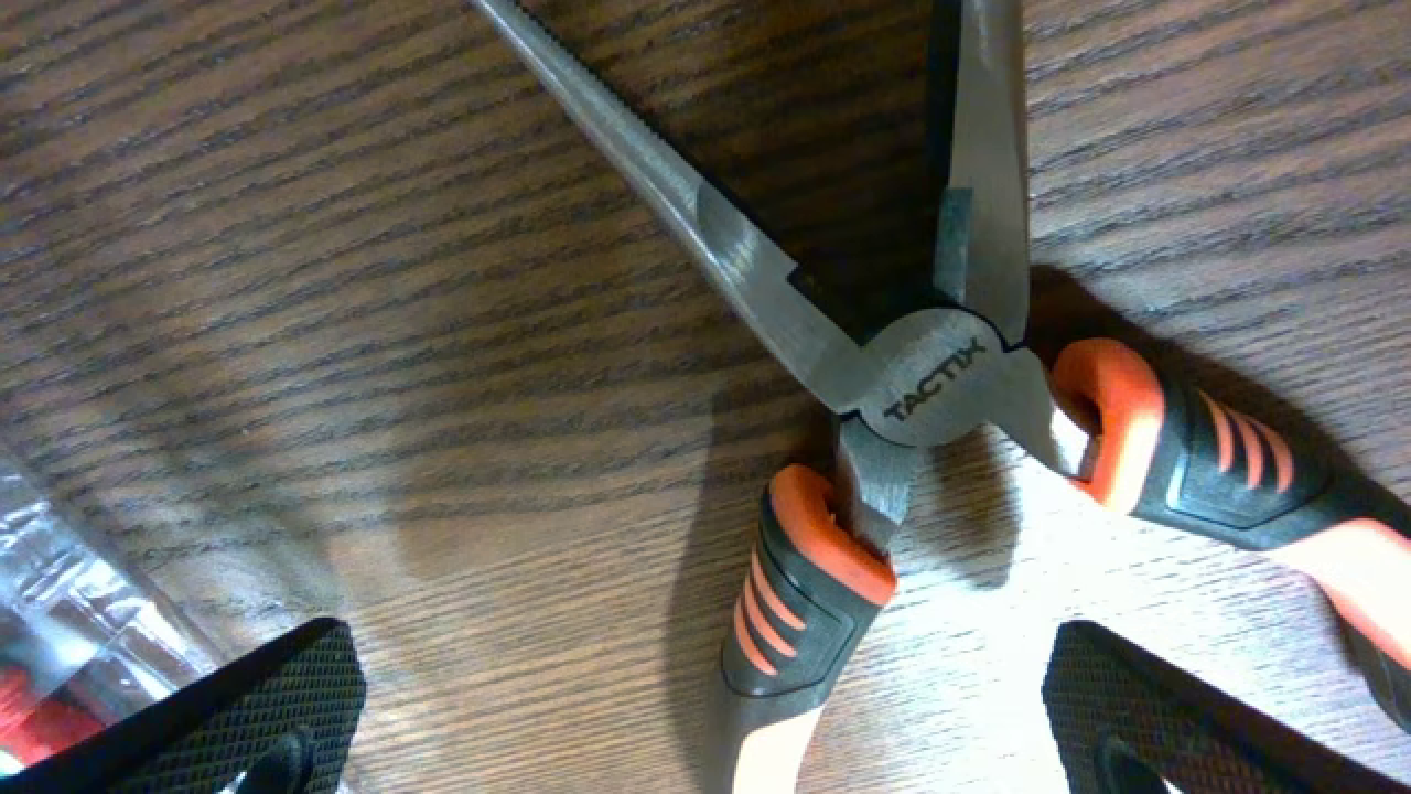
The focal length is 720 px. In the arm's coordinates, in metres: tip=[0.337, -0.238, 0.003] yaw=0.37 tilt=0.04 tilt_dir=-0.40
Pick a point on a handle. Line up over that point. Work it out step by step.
Handle: at (816, 594)
Going straight down, the gripper lands at: (695, 594)
Offset right in the picture ≈ 0.013 m
Offset up in the picture ≈ 0.015 m
Picture right, in the arm's axes = (cos(yaw), sin(yaw)) = (cos(0.37), sin(0.37)) = (0.932, 0.362)
Picture up, in the arm's axes = (-sin(yaw), cos(yaw)) = (-0.362, 0.932)
Move = offset right × picture right + offset up × picture up = 0.013 × (0.932, 0.362) + 0.015 × (-0.362, 0.932) = (0.007, 0.019) m
Goal = tip + move = (0.337, -0.238) + (0.007, 0.019) = (0.344, -0.219) m
Distance to move = √(0.007² + 0.019²) = 0.02025 m
Already lined up (within 0.02 m)? 0.02025 ≥ 0.02, so no
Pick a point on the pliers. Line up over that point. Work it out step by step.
Pliers: at (1178, 462)
Going straight down, the gripper lands at: (695, 594)
Offset right in the picture ≈ 0.051 m
Offset up in the picture ≈ 0.034 m
Picture right, in the arm's axes = (cos(yaw), sin(yaw)) = (cos(0.37), sin(0.37)) = (0.932, 0.362)
Picture up, in the arm's axes = (-sin(yaw), cos(yaw)) = (-0.362, 0.932)
Move = offset right × picture right + offset up × picture up = 0.051 × (0.932, 0.362) + 0.034 × (-0.362, 0.932) = (0.035, 0.050) m
Goal = tip + move = (0.337, -0.238) + (0.035, 0.050) = (0.372, -0.188) m
Distance to move = √(0.035² + 0.050²) = 0.061 m
Already lined up (within 0.02 m)? 0.061 ≥ 0.02, so no
